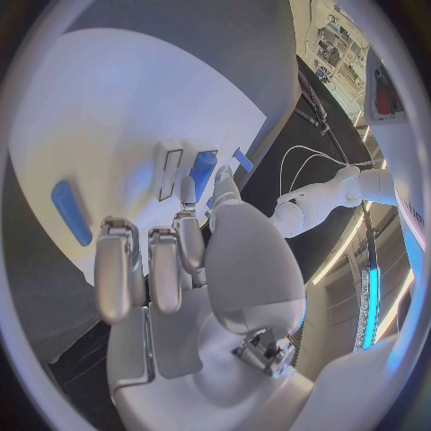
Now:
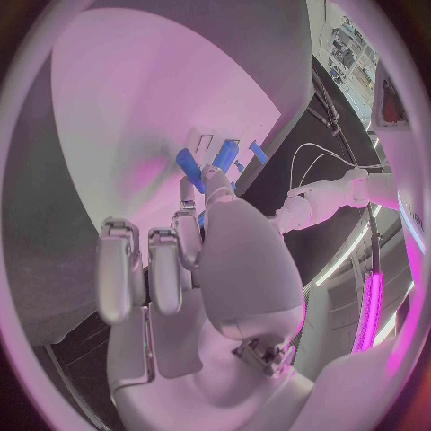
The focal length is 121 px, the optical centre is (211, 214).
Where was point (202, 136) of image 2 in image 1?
[169, 152]
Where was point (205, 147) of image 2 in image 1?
[175, 163]
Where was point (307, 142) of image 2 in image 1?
[296, 144]
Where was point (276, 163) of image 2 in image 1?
[264, 169]
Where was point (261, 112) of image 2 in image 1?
[244, 117]
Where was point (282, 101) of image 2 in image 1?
[267, 104]
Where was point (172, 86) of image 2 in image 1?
[123, 99]
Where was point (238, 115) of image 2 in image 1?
[215, 122]
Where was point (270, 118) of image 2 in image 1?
[255, 122]
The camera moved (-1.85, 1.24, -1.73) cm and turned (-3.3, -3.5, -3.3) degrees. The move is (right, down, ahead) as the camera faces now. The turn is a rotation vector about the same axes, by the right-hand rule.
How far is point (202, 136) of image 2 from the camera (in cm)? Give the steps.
Same point in image 1: (169, 152)
Lens distortion: too large to triangulate
Depth by eye ~ 11.1 cm
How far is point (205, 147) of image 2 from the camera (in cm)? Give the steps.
Same point in image 1: (175, 163)
Lens distortion: too large to triangulate
Depth by eye ~ 12.8 cm
